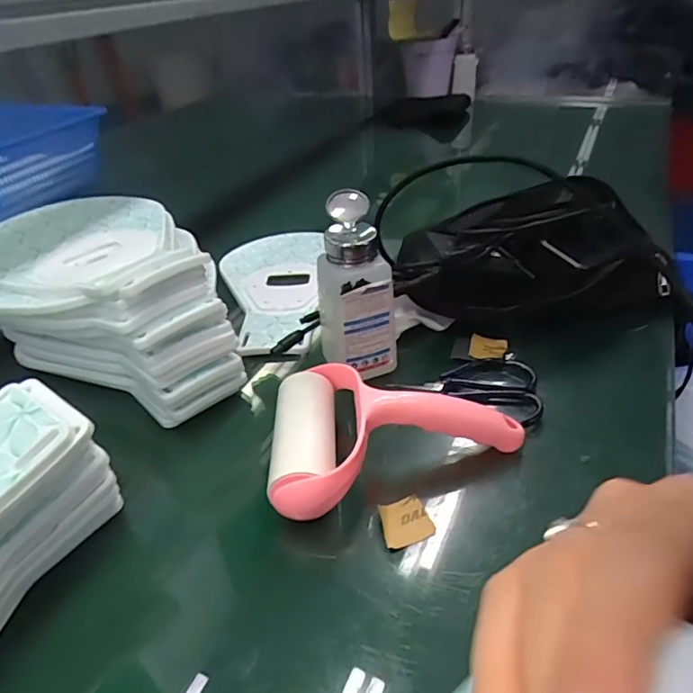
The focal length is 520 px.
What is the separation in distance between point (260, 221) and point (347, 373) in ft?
6.142

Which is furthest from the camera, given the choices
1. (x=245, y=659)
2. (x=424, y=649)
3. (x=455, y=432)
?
(x=245, y=659)

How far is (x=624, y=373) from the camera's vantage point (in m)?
0.458

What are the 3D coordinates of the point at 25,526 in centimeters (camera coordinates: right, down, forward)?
(-17.9, 10.1, 29.2)

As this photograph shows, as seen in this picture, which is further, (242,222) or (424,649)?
(242,222)

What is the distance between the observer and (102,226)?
495 millimetres

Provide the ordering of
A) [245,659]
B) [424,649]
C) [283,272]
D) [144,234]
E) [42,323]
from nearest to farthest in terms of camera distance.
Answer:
[424,649] < [42,323] < [144,234] < [283,272] < [245,659]

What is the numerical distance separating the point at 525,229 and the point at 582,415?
179 mm

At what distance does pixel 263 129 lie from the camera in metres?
1.591

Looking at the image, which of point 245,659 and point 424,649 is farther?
point 245,659

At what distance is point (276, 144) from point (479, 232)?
129.2cm

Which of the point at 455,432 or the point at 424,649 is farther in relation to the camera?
the point at 455,432

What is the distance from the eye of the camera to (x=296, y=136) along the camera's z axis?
1.512 meters

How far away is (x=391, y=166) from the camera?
129.1cm

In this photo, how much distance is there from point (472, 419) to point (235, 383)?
0.631 feet

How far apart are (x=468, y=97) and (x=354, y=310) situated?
0.922 meters

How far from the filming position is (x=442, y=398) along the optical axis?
0.361m

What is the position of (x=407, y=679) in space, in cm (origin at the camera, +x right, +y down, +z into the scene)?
(3.1, 16.7, 26.2)

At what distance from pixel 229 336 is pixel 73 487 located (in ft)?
0.493

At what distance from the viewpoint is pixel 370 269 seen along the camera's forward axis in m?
0.398

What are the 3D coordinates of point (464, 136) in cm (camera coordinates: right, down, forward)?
(27.8, -49.4, 122.7)

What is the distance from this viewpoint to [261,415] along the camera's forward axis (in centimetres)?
48.9

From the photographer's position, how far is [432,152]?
1.205 m
